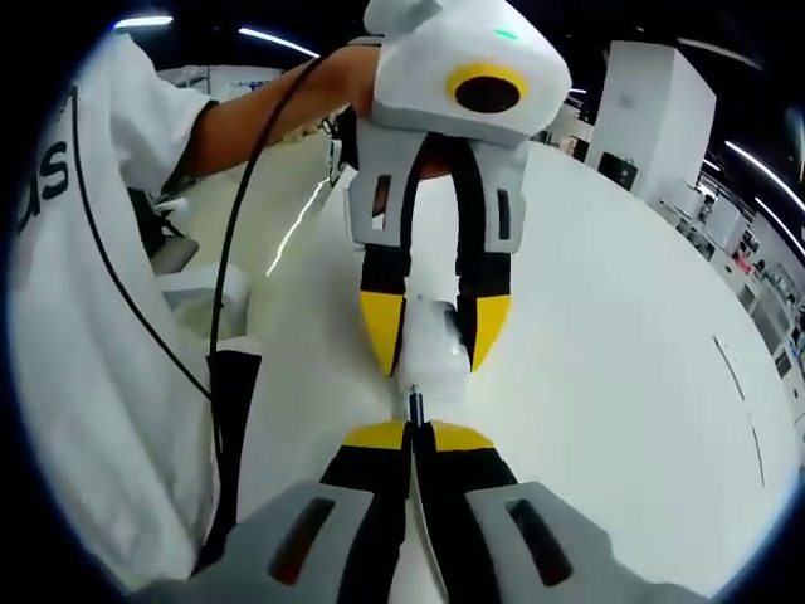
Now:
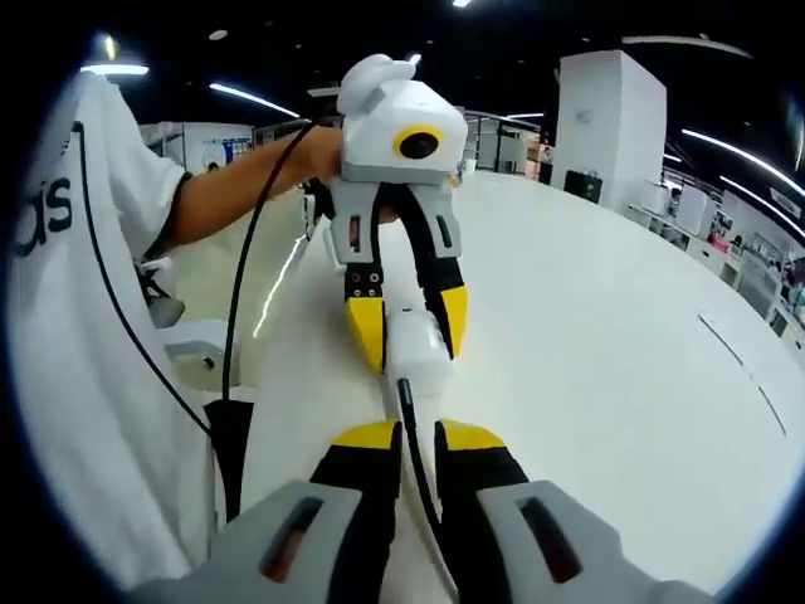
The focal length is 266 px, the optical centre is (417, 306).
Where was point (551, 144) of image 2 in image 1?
[591, 122]
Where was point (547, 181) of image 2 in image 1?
[582, 159]
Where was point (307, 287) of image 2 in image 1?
[324, 244]
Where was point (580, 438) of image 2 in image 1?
[584, 453]
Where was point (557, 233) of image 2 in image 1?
[590, 218]
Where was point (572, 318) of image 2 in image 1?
[597, 318]
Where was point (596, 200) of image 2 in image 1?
[629, 188]
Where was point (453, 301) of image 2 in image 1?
moved
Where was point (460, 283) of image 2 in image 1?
moved
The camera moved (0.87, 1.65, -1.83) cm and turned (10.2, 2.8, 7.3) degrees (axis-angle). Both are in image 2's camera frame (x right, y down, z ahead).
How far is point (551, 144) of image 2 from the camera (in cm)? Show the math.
Same point in image 1: (591, 122)
Lens distortion: too large to triangulate
Depth by eye ≈ 276.6 cm
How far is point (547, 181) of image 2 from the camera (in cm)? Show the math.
Same point in image 1: (582, 159)
Lens distortion: too large to triangulate
Depth by eye ≈ 309.7 cm
